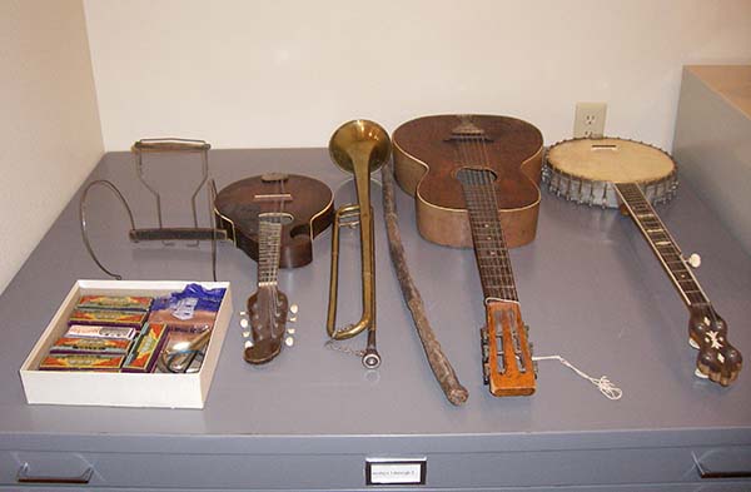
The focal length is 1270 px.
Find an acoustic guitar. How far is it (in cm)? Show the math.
Position in the image: (481, 218)
Edges: (453, 115), (521, 393)
Span in pixels = √((521 − 453)² + (393 − 115)²) = 286 px
Actual span ≈ 54.5 cm
Depth = focal length × actual span ÷ span in pixels = 1270 × 54.5 ÷ 286 = 242.0 cm
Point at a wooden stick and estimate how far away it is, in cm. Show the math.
Position in the image: (416, 298)
Edges: (381, 168), (453, 403)
Span in pixels = √((453 − 381)² + (403 − 168)²) = 246 px
Actual span ≈ 42.0 cm
Depth = focal length × actual span ÷ span in pixels = 1270 × 42.0 ÷ 246 = 216.8 cm
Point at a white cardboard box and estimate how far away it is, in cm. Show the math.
Position in the image: (122, 381)
Edges: (19, 371), (219, 348)
Span in pixels = √((219 − 19)² + (371 − 348)²) = 201 px
Actual span ≈ 32.3 cm
Depth = focal length × actual span ÷ span in pixels = 1270 × 32.3 ÷ 201 = 204.1 cm
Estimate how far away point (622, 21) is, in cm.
271.3
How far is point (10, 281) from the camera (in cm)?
234.0
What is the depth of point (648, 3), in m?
2.69
